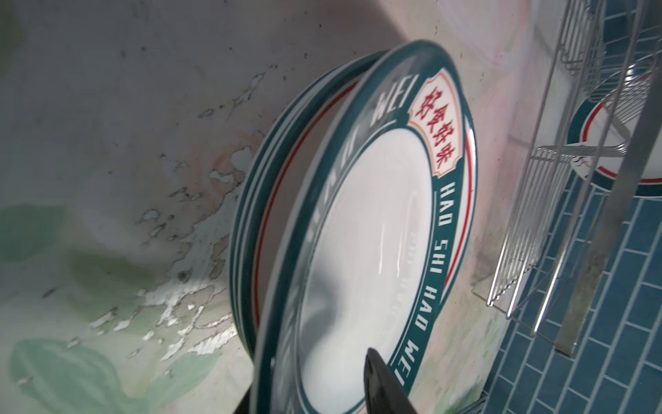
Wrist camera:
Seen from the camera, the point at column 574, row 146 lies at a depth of 39.9 centimetres.
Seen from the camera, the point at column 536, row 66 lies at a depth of 29.6 centimetres.
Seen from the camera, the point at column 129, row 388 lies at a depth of 10.7 centimetres.
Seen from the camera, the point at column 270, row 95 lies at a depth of 11.2 centimetres.
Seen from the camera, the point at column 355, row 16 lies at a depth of 12.8 centimetres.
